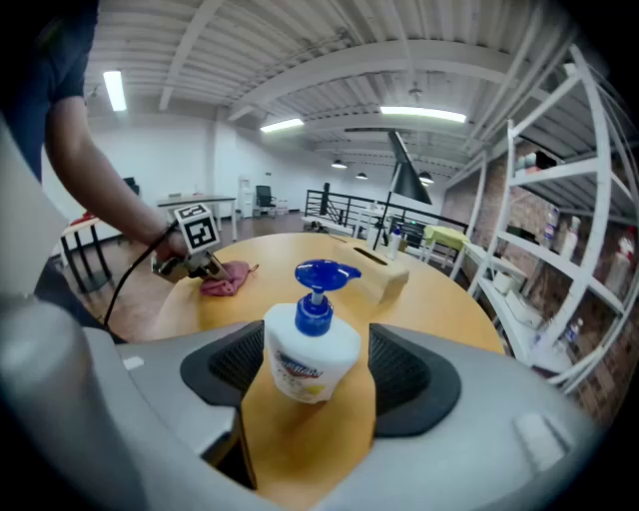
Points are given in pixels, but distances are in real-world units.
A straight line from the point at (289, 165) to the point at (241, 190) would be 1.84 m long.
Of the point at (252, 199) and the point at (289, 165), the lower depth value goes to the point at (252, 199).
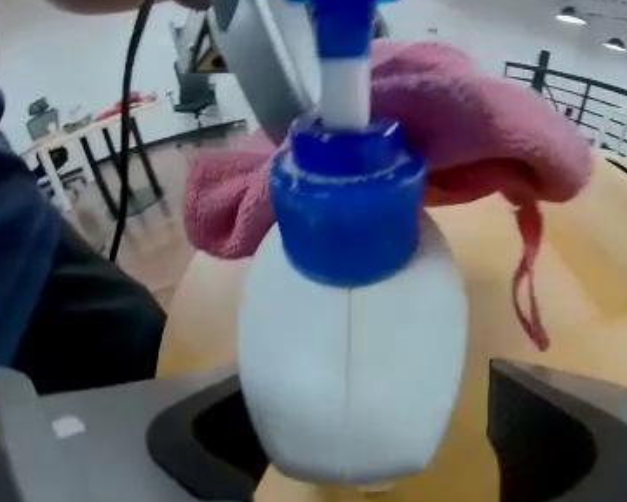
A straight line from the point at (502, 201) to the point at (509, 250) would be 0.12 m long.
Of the point at (502, 201) and the point at (509, 250), the lower depth value goes to the point at (509, 250).
